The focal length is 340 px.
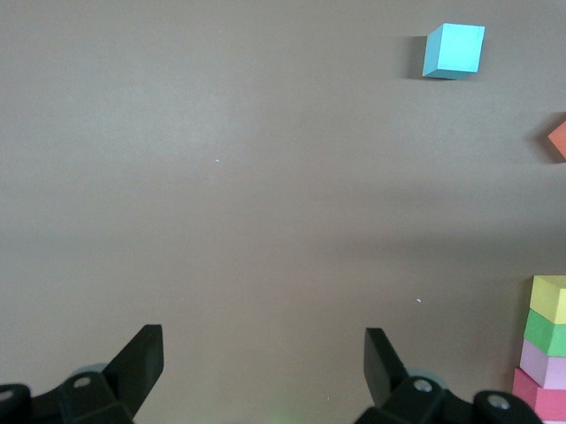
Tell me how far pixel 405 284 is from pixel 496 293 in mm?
170

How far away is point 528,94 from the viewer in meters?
0.556

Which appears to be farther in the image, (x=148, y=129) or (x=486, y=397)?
(x=148, y=129)

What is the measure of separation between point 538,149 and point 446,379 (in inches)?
17.74

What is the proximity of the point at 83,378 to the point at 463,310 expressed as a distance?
0.666m

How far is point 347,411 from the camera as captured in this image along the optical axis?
0.669 m

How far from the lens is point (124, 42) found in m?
0.541

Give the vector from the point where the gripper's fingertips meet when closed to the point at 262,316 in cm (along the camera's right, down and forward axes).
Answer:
(-3.3, 12.4, 46.7)

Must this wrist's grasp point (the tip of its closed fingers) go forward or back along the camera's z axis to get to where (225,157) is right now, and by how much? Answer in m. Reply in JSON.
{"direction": "forward", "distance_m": 0.412}

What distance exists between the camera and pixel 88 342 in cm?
64.3

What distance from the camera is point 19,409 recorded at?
0.094 metres

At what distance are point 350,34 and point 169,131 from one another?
1.088 ft

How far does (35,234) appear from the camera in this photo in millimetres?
602

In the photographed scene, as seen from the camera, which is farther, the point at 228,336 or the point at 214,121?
the point at 228,336

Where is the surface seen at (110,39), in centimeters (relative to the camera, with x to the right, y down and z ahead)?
(-27.8, -28.1, 54.0)

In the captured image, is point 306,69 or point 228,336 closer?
point 306,69

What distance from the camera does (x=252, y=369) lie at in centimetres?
65.2

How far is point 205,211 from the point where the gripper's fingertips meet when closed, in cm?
45.3

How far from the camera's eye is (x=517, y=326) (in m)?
0.635

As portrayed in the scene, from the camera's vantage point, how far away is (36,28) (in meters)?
0.537

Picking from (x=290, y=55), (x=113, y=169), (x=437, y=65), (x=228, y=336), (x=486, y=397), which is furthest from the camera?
(x=228, y=336)

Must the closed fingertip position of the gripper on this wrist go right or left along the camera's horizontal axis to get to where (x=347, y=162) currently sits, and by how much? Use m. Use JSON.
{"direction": "right", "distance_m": 0.113}

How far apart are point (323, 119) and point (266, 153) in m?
0.108

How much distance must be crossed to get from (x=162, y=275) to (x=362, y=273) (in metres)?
0.359

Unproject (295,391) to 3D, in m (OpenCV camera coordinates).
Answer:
(0.019, 0.342, 0.661)

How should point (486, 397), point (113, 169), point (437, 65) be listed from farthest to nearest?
1. point (113, 169)
2. point (437, 65)
3. point (486, 397)

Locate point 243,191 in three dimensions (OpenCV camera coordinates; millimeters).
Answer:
(-72, -42, 587)
